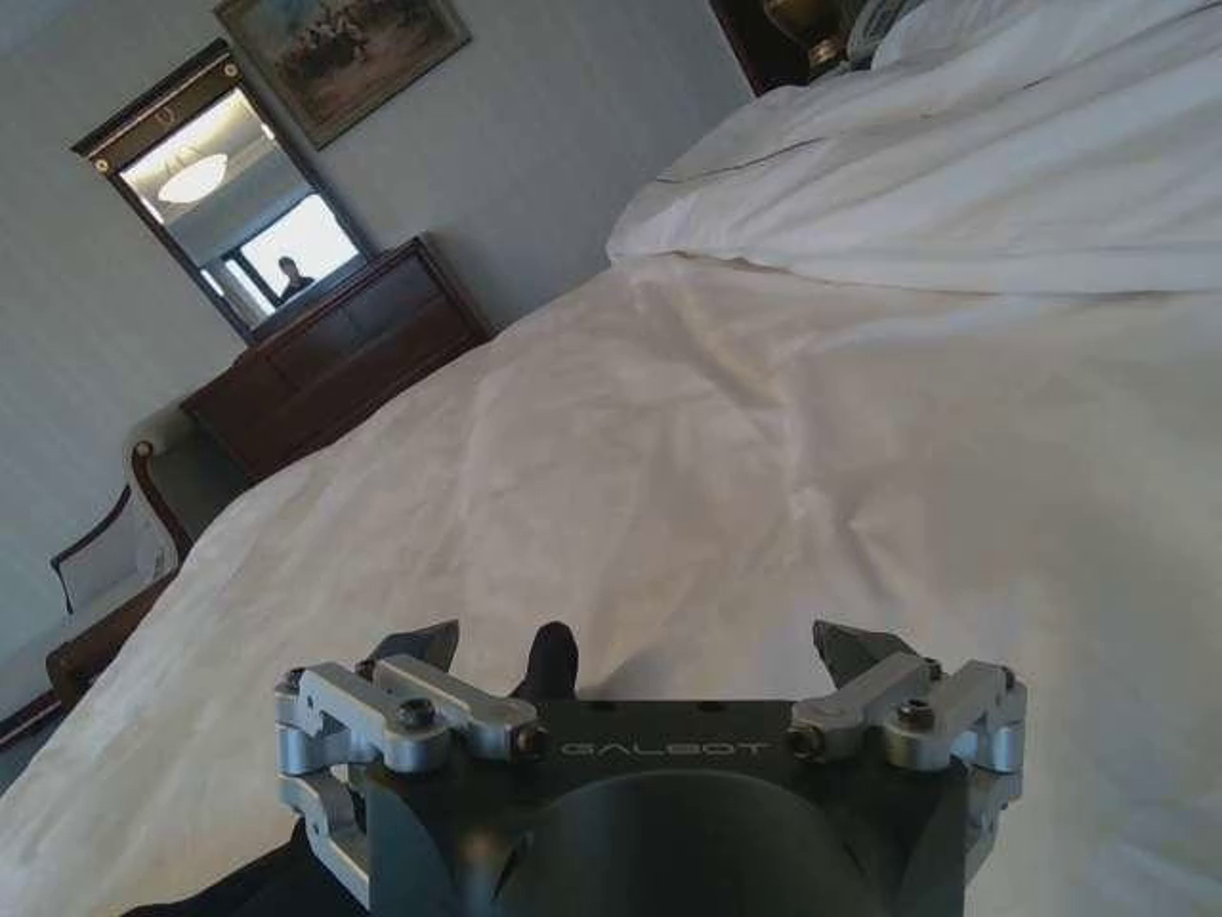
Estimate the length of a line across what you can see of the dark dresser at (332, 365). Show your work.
Real size: about 115.1 cm
Endpoints: (218, 442), (455, 284)
Size in pixels = sqrt((455 - 218)^2 + (442 - 284)^2) = 285 px
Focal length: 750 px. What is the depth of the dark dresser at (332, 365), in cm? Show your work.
Depth = focal length * real size / size in pixels = 750 * 115.1 / 285 = 302.9 cm
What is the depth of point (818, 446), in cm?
45.7
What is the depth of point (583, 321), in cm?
107.3
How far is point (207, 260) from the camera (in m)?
3.187
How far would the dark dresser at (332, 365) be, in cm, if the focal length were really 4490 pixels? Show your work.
Depth = focal length * real size / size in pixels = 4490 * 115.1 / 285 = 1813.3 cm
